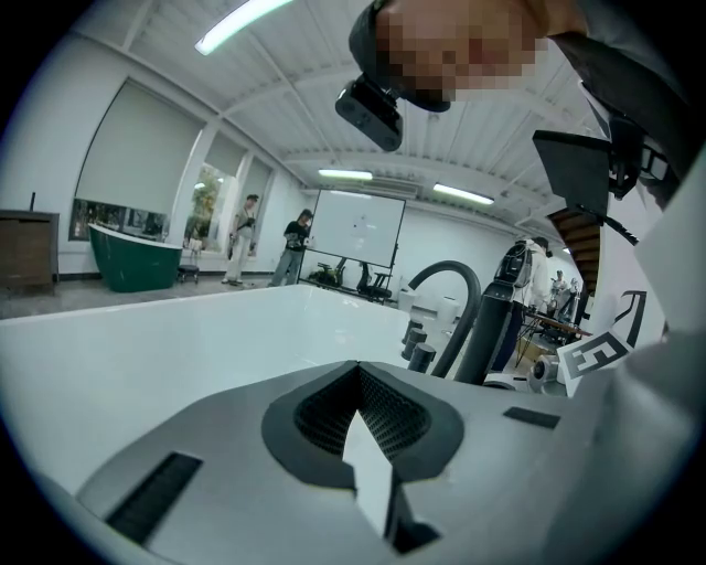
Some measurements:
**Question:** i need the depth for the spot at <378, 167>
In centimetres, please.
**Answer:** Looks like 298.7 centimetres.

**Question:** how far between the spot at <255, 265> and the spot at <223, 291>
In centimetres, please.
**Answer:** Roughly 161.3 centimetres.

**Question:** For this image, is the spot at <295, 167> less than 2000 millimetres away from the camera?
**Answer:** no

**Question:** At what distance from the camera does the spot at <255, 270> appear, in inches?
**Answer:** 139.6 inches, roughly.

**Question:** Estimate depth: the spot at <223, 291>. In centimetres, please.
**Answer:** The camera is 202.3 centimetres from the spot at <223, 291>.

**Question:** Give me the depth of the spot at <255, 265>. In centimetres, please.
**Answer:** 349.9 centimetres, roughly.

